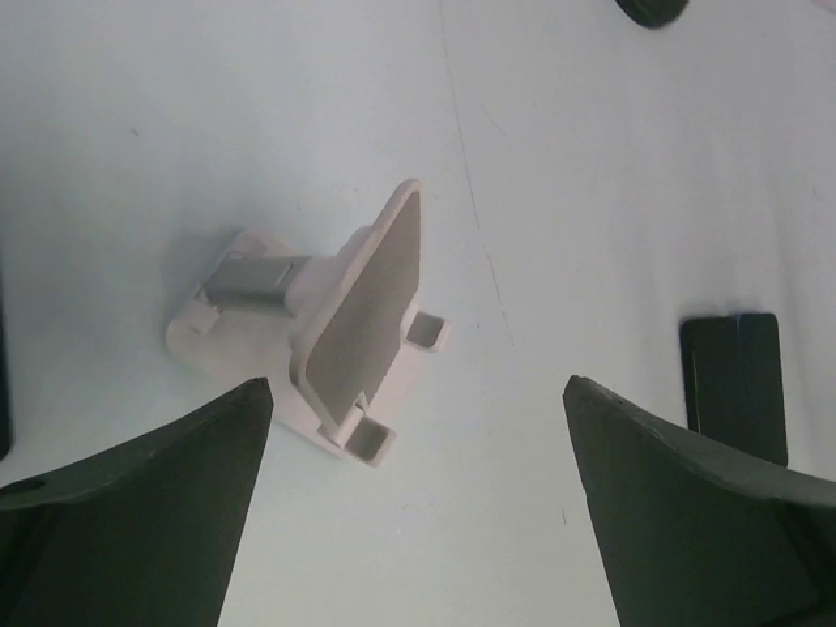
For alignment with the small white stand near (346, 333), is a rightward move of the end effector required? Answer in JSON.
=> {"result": false}
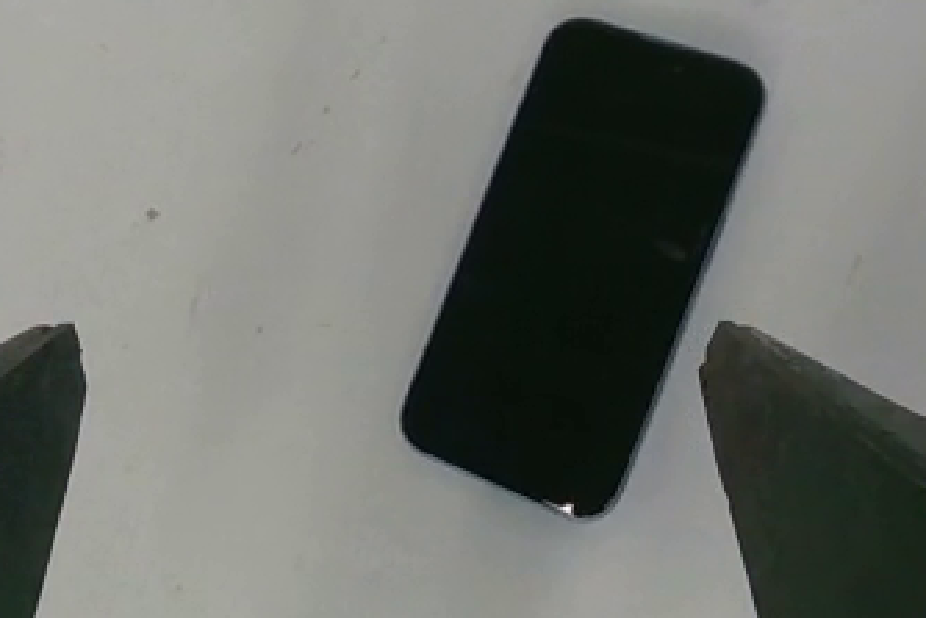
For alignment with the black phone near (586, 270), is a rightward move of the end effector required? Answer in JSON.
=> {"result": true}
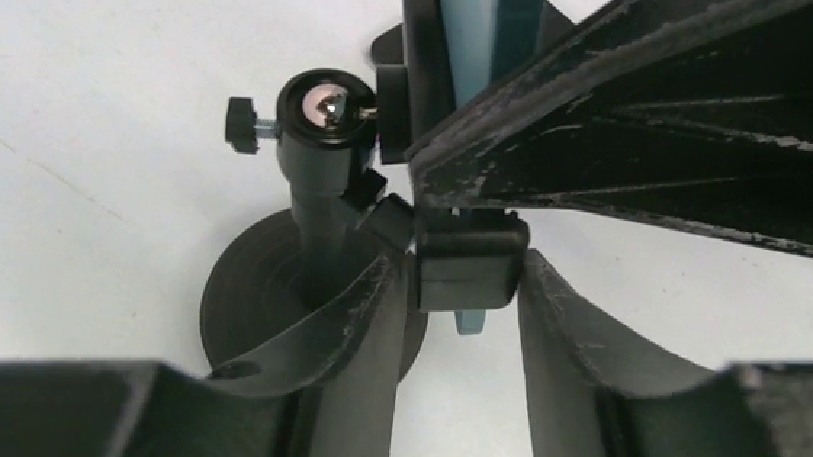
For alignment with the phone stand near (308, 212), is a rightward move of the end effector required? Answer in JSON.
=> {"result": false}
